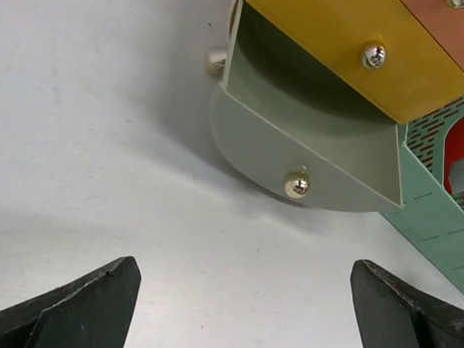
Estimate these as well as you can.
- Looking at this frame, should the TCP go left to align with the drawer at x=335, y=20?
- No.
- What forward advance puts the fingertips level with the drawer at x=335, y=20 in mm?
- Close to 234 millimetres.
